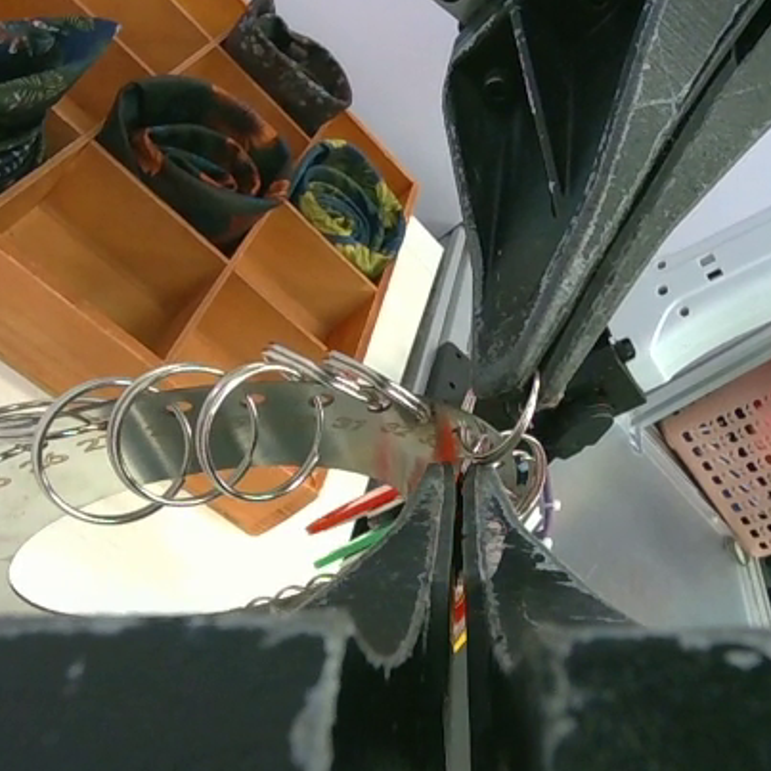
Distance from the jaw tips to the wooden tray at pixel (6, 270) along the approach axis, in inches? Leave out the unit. 5
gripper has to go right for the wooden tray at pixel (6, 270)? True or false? False
